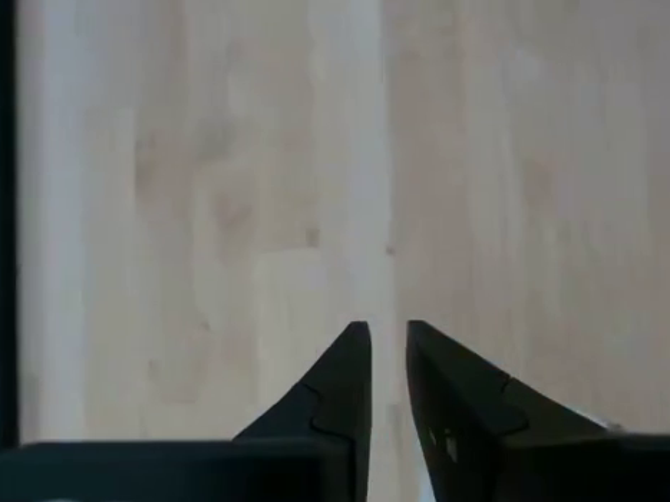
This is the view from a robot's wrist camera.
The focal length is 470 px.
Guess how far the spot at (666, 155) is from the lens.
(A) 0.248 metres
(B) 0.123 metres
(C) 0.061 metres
A

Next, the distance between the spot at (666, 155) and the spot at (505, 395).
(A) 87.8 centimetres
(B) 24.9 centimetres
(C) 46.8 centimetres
B

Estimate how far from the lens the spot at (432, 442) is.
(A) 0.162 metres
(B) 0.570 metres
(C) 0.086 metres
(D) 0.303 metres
C

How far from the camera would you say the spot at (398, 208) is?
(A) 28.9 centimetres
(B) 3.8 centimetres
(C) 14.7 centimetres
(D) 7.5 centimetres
A

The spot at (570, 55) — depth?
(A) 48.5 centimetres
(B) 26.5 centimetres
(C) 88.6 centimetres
B

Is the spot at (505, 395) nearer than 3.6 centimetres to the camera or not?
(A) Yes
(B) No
B

